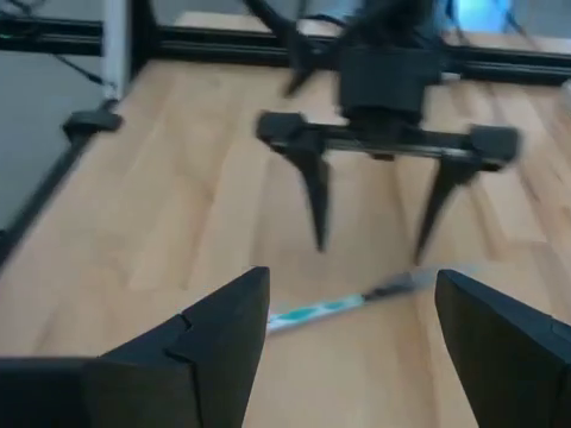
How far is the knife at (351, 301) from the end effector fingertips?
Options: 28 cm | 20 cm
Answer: 20 cm
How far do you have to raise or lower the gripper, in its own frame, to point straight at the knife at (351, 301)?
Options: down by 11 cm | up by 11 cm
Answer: down by 11 cm
